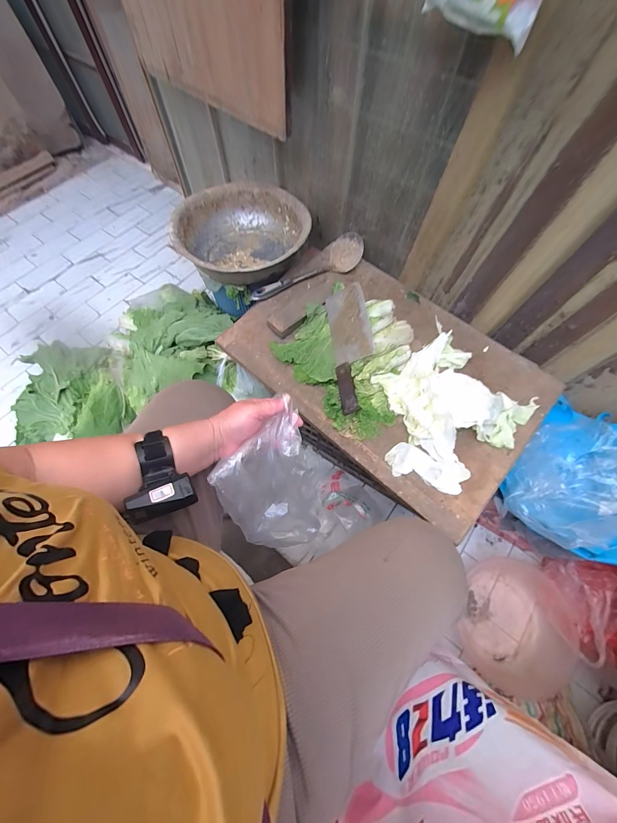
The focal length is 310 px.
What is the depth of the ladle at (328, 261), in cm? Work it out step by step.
Edge pixels: (254, 302), (360, 235)
Actual size ≈ 31.5 cm
Size in pixels = sqrt((360 - 254)^2 + (302 - 235)^2) = 125 px
Depth = focal length * actual size / size in pixels = 310 * 31.5 / 125 = 78.1 cm
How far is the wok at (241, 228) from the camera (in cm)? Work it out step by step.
Edge pixels: (169, 234), (309, 234)
Actual size ≈ 36.2 cm
Size in pixels = 309 - 169 = 140 px
Depth = focal length * actual size / size in pixels = 310 * 36.2 / 140 = 80.2 cm
